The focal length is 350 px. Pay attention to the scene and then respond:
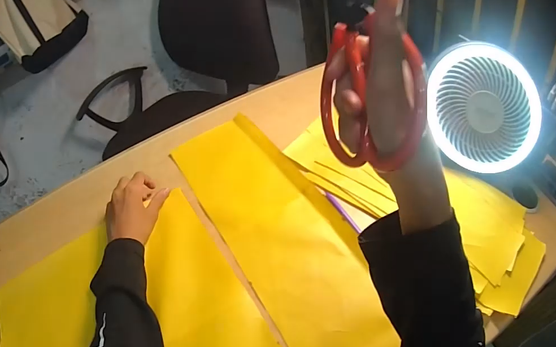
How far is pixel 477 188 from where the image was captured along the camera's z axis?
45.0 cm

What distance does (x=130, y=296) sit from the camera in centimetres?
35.4

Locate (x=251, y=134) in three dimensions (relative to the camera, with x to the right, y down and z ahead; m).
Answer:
(-0.043, -0.065, 0.585)

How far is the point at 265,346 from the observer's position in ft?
1.155

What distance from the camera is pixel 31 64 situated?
0.757 m

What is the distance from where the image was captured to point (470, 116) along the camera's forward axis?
0.446 metres

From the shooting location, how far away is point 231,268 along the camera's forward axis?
0.424 metres

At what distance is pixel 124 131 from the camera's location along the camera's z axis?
3.704 ft

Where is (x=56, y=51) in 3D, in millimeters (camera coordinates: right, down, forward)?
(-622, -394, 831)

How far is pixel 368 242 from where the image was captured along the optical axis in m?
0.294

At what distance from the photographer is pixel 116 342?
0.309 metres

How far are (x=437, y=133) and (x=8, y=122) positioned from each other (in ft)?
4.191

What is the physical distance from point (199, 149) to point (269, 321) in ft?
1.032

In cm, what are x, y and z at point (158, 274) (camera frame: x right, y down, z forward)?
(-15.3, 13.0, 41.6)
